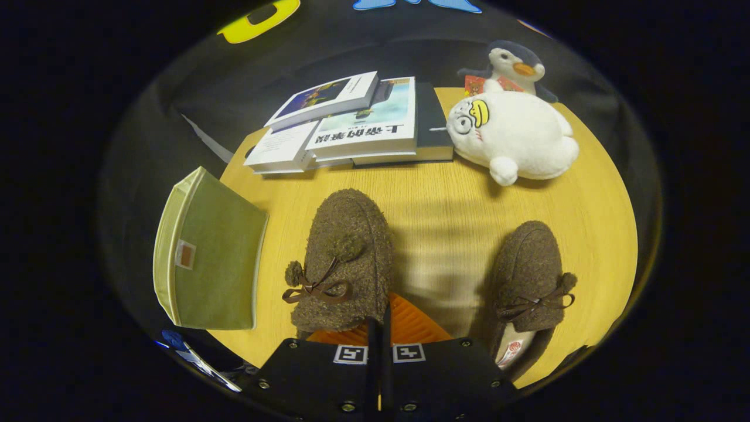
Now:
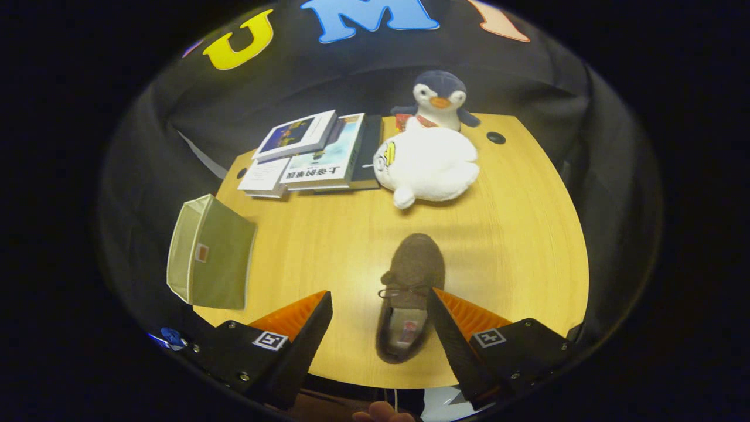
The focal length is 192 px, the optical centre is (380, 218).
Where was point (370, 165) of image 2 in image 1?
[441, 128]
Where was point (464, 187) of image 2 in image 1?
[568, 164]
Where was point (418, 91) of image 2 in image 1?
[497, 54]
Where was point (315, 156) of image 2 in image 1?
[358, 115]
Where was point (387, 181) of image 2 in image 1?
[475, 148]
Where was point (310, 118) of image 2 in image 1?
[345, 80]
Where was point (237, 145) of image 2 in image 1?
[247, 124]
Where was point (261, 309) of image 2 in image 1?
[277, 327]
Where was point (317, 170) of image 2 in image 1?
[367, 130]
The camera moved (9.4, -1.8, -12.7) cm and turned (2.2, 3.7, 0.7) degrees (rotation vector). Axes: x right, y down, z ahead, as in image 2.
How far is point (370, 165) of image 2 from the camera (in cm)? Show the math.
In image 1: (441, 128)
Lens distortion: too large to triangulate
Depth by eye ≈ 39.2 cm
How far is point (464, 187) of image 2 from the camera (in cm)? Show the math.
In image 1: (568, 164)
Lens distortion: too large to triangulate
Depth by eye ≈ 29.5 cm
